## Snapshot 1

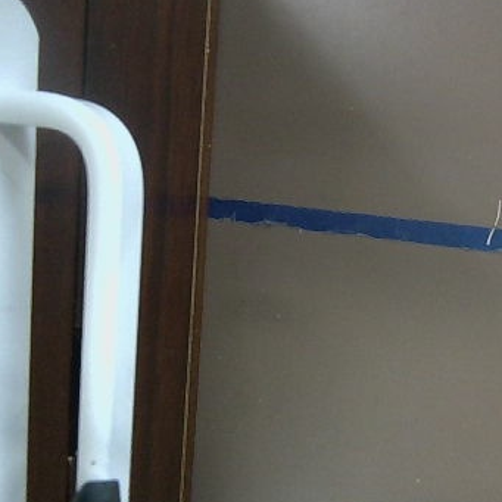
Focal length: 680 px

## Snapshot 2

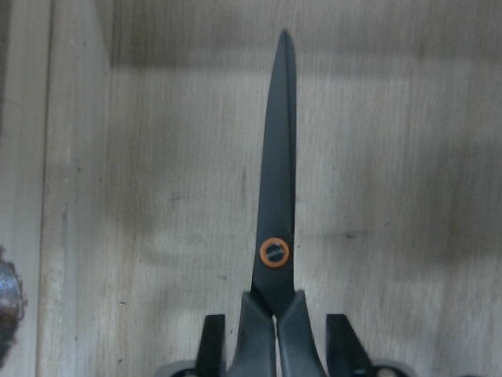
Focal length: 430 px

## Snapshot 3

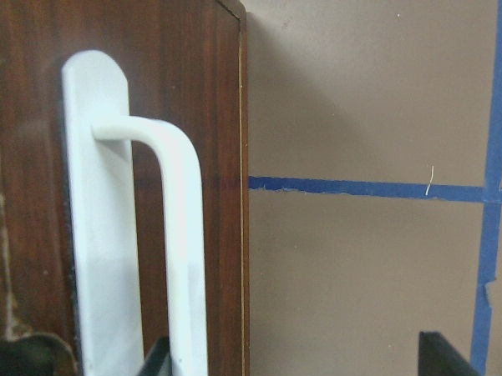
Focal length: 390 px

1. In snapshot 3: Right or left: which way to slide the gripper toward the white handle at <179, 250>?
left
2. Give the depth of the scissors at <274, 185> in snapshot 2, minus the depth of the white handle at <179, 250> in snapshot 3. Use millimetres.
32
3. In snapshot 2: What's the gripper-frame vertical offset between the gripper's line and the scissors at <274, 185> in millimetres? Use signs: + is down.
-58
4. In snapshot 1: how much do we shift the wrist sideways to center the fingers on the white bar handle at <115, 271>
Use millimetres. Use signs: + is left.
+45
